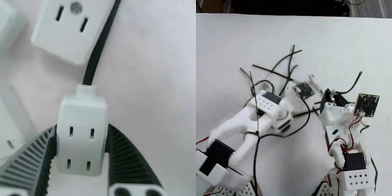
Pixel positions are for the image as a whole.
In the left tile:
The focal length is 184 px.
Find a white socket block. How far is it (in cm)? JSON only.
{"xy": [82, 114], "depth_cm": 10.0}
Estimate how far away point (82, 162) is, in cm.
10.8
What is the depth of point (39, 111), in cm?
12.5
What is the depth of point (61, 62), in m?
0.114
